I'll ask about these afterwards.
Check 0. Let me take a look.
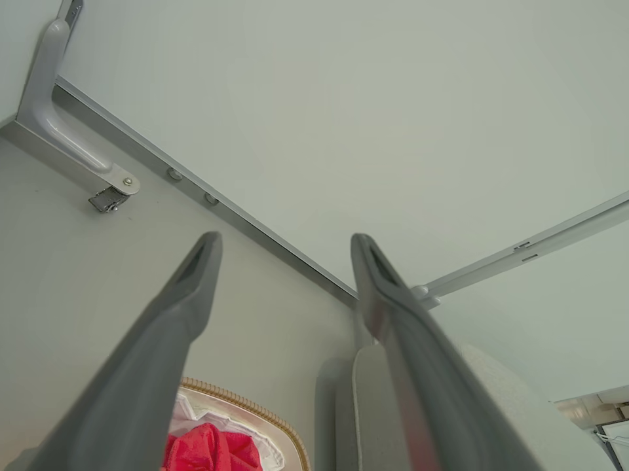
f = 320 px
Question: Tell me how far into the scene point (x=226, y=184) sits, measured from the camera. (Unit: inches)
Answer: By my estimate, point (x=226, y=184) is 26.4 in from the camera.

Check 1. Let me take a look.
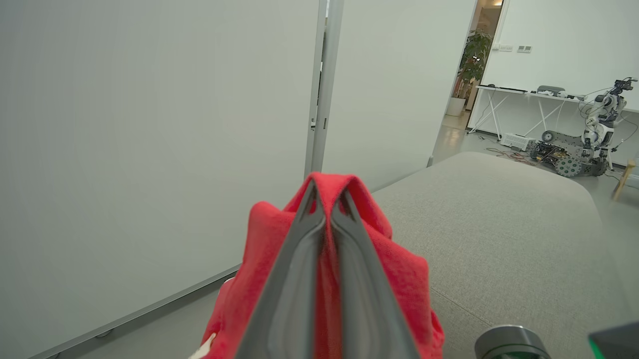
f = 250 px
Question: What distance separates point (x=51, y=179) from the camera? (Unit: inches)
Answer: In this image, the depth of point (x=51, y=179) is roughly 14.5 in.

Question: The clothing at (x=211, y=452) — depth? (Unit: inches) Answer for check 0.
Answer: Measured from the camera, the clothing at (x=211, y=452) is 14.5 in away.

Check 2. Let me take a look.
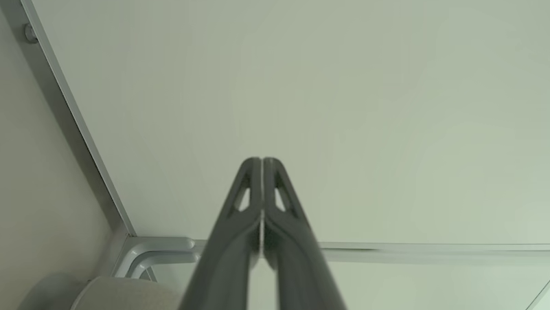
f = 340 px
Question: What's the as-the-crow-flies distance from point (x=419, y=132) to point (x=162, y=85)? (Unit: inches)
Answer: Going straight from point (x=419, y=132) to point (x=162, y=85) covers 19.1 in.

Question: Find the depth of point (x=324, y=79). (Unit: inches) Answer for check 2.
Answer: Along the camera's viewing axis, point (x=324, y=79) is 23.0 in out.

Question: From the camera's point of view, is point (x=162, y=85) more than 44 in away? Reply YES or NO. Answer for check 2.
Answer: NO

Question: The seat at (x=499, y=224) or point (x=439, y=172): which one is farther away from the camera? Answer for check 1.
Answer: Of the two, the seat at (x=499, y=224) and point (x=439, y=172), the farther is point (x=439, y=172).

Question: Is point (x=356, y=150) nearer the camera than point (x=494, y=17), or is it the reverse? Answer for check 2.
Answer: Looking at point (x=356, y=150) and point (x=494, y=17), what sits nearer the lens is point (x=494, y=17).

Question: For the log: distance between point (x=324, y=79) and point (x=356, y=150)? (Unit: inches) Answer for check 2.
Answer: distance from point (x=324, y=79) to point (x=356, y=150) is roughly 6.7 in

